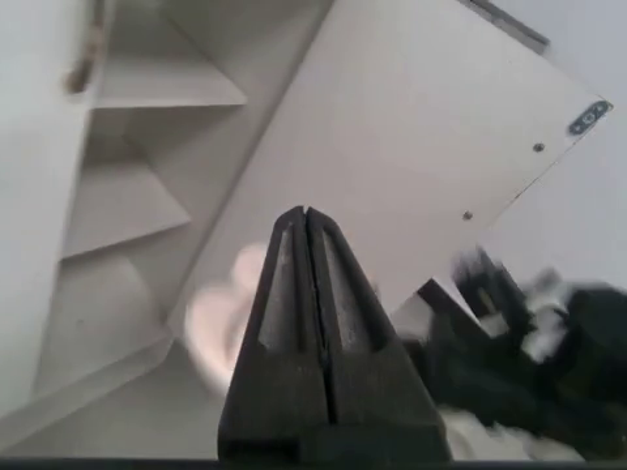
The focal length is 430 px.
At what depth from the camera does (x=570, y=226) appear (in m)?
1.029

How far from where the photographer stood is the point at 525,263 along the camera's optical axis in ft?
3.586

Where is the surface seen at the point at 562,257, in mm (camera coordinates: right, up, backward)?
(583, -55, -1052)

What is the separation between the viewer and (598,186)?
0.986 meters

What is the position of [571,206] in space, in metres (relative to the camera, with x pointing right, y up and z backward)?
(0.583, 0.063, -1.019)

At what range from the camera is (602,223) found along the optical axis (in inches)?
39.25

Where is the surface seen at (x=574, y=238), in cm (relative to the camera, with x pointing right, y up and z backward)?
(59.6, -0.8, -103.0)

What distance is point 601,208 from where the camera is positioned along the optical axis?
99.2cm

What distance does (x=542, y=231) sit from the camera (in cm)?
106.0

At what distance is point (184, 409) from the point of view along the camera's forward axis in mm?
669

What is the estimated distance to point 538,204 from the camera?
105.2 cm

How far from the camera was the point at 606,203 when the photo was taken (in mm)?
987
